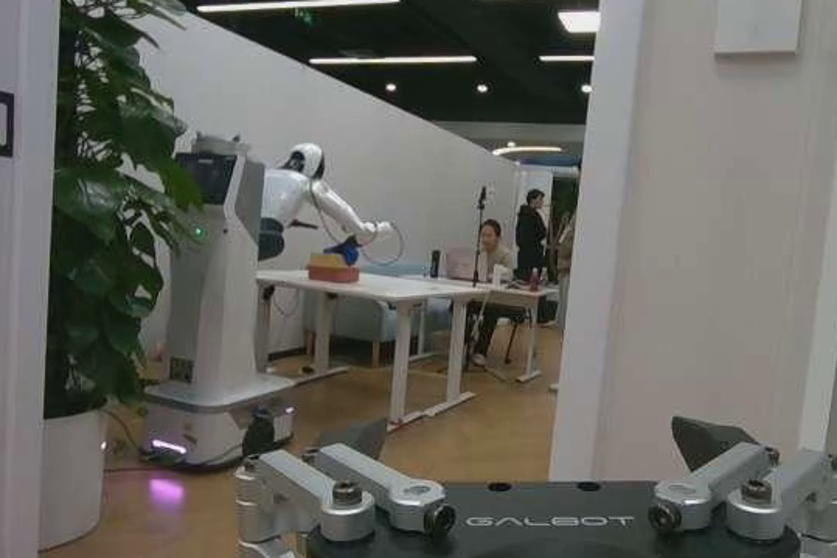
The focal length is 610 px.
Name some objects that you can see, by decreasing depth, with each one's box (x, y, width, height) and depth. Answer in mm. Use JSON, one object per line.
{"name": "laptop", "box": [444, 249, 42, 32], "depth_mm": 4612}
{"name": "blue sofa", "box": [306, 263, 144, 102], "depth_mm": 4504}
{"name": "white table", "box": [407, 275, 150, 107], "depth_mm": 4464}
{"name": "red box", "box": [307, 264, 53, 19], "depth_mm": 3253}
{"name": "white table", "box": [256, 270, 230, 159], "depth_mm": 3166}
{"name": "white humanoid robot", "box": [143, 135, 253, 333], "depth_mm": 2381}

